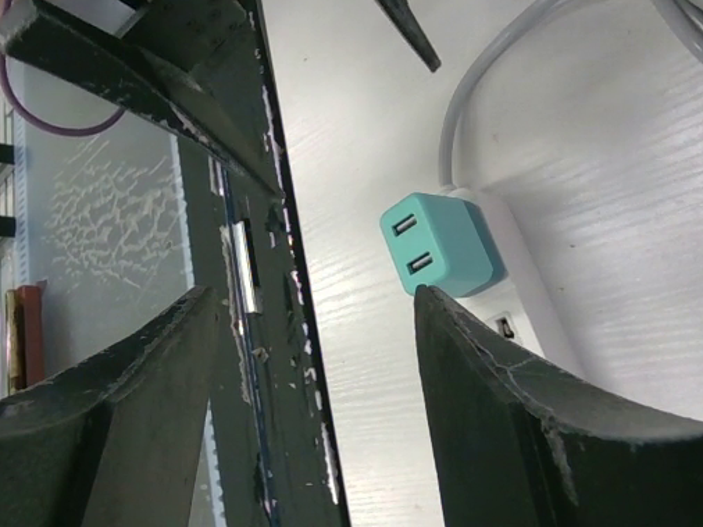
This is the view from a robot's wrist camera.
1. Is the claim 'the white power strip is not on the left side of the photo' correct?
yes
2. Coming at the teal plug from the side nearest the gripper: is that from the left or right in the image?
left
3. Compared with the left side of the image, does the right side show more or less of the white power strip?
more
